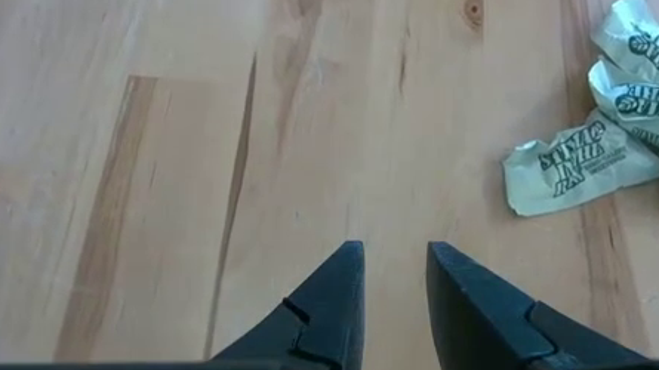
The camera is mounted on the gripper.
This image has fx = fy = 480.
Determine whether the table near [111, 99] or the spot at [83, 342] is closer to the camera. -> The spot at [83, 342]
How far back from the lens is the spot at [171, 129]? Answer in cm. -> 17.2 centimeters
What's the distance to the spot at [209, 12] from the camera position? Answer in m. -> 0.188 meters
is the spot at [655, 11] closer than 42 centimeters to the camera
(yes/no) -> Yes
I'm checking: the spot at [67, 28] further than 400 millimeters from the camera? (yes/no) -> No
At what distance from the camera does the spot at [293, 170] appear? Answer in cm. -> 16.7 centimeters
